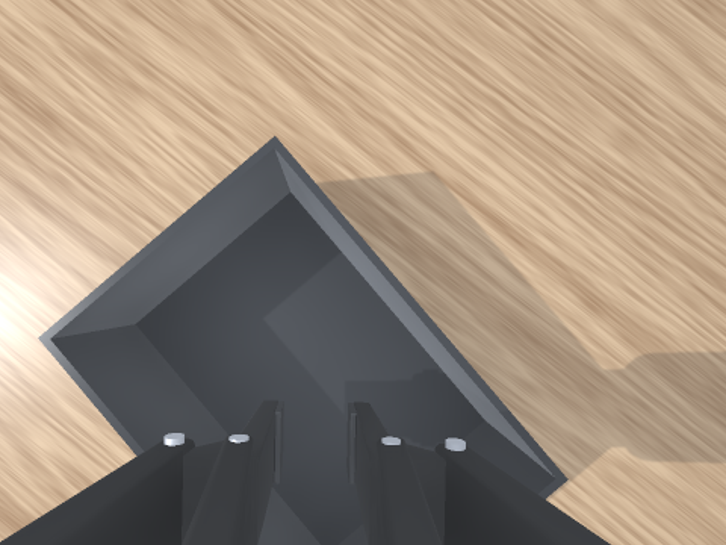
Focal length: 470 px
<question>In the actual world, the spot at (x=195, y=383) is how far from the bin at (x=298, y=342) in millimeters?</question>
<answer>Somewhere around 45 millimetres.</answer>
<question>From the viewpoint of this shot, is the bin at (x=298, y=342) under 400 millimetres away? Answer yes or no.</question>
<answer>Yes</answer>
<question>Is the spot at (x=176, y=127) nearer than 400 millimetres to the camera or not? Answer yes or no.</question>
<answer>Yes</answer>
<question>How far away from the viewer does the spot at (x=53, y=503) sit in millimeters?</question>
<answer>Depth: 181 millimetres.</answer>
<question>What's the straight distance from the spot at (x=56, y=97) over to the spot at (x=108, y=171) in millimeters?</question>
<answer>Roughly 38 millimetres.</answer>
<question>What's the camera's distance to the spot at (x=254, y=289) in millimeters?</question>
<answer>It's 188 millimetres away.</answer>
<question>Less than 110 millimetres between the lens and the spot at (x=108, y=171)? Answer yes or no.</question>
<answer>No</answer>
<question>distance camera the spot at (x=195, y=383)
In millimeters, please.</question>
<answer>About 185 millimetres.</answer>
